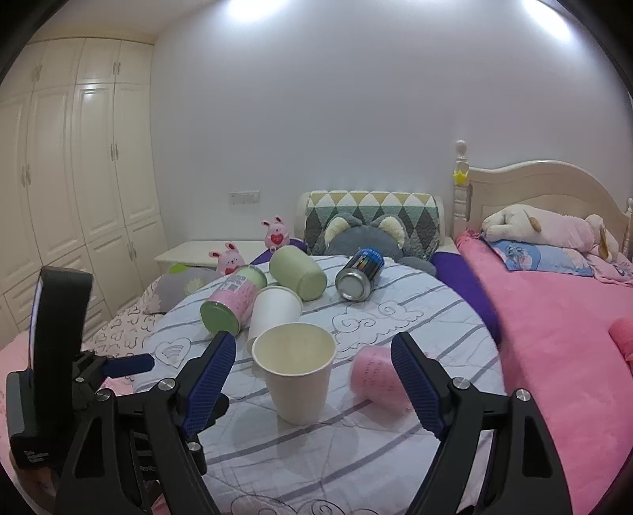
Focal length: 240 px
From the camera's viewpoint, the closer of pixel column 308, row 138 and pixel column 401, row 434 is pixel column 401, row 434.
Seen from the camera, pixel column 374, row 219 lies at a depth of forty-three inches.
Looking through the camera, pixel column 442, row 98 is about thirty-four inches away.
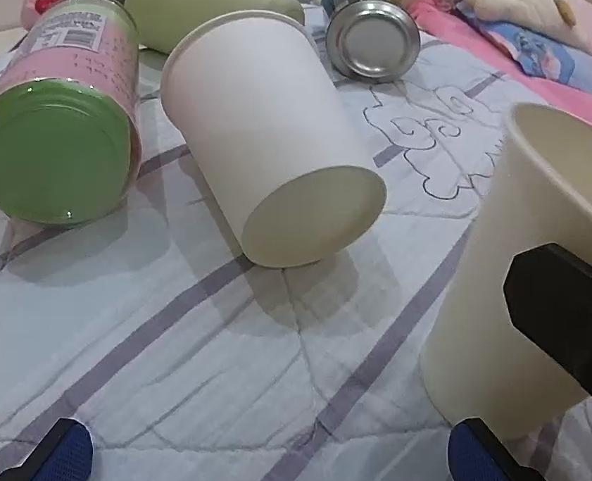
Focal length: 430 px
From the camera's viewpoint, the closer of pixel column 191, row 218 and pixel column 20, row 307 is pixel column 20, row 307.
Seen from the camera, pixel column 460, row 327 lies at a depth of four inches.
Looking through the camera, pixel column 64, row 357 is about five inches away.
